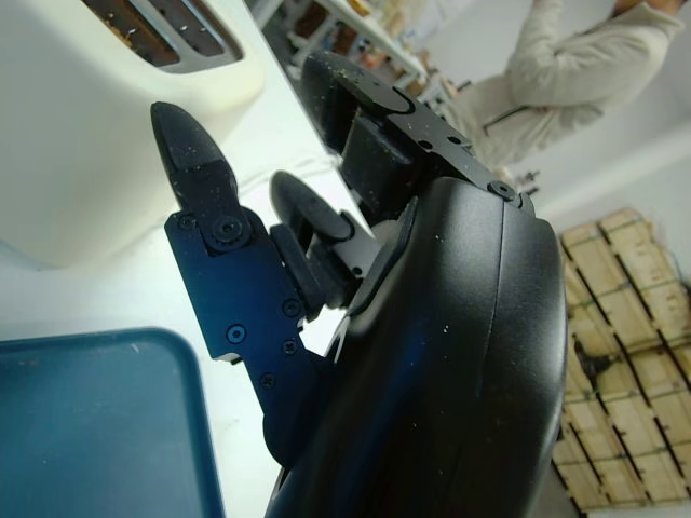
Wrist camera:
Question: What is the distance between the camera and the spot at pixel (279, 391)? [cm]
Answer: 6.7 cm

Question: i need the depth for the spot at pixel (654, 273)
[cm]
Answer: 238.9 cm

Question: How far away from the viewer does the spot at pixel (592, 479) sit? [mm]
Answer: 2572 mm

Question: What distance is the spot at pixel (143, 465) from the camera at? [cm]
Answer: 19.7 cm

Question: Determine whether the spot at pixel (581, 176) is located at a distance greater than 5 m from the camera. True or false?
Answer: false

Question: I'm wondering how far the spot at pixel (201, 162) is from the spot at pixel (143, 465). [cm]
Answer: 20.8 cm

